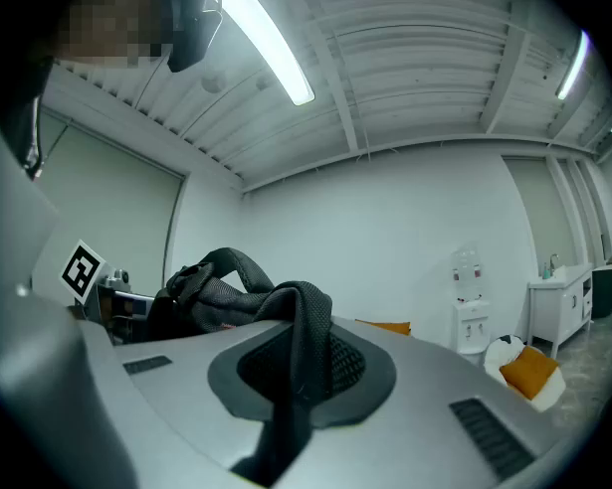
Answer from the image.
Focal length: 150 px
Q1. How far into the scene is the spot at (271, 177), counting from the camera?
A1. The camera sees the spot at (271, 177) at a depth of 1.87 meters.

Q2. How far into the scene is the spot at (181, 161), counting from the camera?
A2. The camera sees the spot at (181, 161) at a depth of 1.27 meters.

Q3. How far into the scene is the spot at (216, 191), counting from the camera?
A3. The camera sees the spot at (216, 191) at a depth of 1.76 meters.

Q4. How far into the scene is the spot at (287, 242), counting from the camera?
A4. The camera sees the spot at (287, 242) at a depth of 1.80 meters.

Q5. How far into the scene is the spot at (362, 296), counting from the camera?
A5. The camera sees the spot at (362, 296) at a depth of 1.36 meters.

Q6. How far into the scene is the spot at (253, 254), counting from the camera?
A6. The camera sees the spot at (253, 254) at a depth of 1.97 meters.

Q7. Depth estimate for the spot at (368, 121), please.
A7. The spot at (368, 121) has a depth from the camera of 1.21 meters.

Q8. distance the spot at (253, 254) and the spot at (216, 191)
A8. The distance from the spot at (253, 254) to the spot at (216, 191) is 0.98 meters.

